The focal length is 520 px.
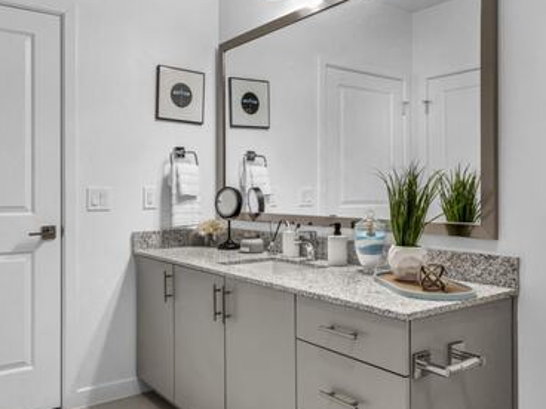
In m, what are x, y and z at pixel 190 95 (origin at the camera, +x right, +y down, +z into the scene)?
(-0.46, -0.60, 2.84)

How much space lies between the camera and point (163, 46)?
275cm

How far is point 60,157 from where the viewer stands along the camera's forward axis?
2.42 metres

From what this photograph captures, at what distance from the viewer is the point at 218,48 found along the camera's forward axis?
294 cm

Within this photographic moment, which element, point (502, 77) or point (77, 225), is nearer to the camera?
point (502, 77)

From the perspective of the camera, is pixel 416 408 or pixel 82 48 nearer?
pixel 416 408

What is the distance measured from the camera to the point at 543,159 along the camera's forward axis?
158 centimetres

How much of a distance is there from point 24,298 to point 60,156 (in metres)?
0.69

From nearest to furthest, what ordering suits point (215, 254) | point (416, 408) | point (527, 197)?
point (416, 408) < point (527, 197) < point (215, 254)

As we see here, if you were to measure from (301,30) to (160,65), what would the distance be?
2.61ft

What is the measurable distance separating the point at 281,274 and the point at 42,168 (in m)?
1.27

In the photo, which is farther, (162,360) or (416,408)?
(162,360)

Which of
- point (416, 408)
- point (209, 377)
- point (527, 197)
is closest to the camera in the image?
point (416, 408)

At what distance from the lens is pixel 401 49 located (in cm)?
197

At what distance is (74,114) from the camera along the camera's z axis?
2446mm

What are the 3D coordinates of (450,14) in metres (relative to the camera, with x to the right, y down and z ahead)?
(0.60, -0.65, 1.80)

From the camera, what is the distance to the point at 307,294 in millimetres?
1616

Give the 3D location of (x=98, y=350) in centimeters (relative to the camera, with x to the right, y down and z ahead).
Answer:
(-88, 73, 258)

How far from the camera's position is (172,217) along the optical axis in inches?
108

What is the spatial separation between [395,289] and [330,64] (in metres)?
1.13

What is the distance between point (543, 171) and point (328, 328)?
2.60 ft

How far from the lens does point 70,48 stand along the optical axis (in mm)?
2428

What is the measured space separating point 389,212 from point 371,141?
11.6 inches
